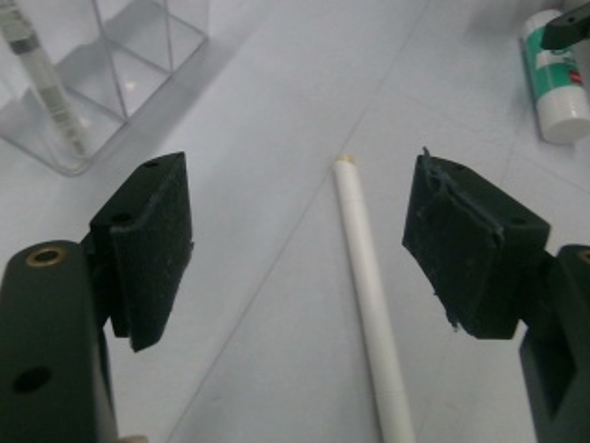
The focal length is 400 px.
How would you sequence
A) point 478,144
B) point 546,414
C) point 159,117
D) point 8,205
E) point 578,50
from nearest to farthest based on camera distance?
1. point 546,414
2. point 8,205
3. point 159,117
4. point 478,144
5. point 578,50

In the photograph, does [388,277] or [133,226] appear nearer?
[133,226]

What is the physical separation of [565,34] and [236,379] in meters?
0.26

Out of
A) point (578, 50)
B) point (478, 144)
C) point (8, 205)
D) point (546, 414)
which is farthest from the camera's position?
point (578, 50)

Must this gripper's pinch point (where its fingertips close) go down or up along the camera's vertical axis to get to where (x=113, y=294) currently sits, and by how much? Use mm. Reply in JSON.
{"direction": "down", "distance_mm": 19}

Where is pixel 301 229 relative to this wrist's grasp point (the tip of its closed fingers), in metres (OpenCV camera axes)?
(0.004, 0.009, 0.099)

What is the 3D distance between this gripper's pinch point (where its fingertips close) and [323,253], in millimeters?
100

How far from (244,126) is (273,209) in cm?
5.4

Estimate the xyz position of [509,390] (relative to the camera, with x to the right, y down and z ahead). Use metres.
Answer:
(0.101, 0.080, 0.194)

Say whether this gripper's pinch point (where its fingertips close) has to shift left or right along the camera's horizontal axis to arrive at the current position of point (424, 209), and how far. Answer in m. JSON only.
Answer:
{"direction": "right", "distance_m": 0.034}

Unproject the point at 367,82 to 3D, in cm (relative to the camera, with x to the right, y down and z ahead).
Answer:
(4.6, -8.9, 25.9)

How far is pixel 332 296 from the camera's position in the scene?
0.20 metres

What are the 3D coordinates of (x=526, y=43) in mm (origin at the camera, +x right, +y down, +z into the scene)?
(163, -126, 291)

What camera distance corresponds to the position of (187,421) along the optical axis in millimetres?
161

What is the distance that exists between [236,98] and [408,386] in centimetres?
17.8

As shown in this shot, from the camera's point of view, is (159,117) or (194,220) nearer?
(194,220)

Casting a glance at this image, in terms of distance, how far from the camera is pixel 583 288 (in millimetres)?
70

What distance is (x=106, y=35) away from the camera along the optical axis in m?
0.16

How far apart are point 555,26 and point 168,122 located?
23.0cm

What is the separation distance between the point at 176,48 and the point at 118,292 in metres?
0.18

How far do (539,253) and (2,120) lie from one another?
0.21 metres

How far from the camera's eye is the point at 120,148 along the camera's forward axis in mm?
207

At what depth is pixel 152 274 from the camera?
0.08 m

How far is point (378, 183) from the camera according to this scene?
22.8 centimetres

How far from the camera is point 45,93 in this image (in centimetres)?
15.0

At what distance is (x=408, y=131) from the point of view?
9.78 inches

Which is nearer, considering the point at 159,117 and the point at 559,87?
the point at 159,117
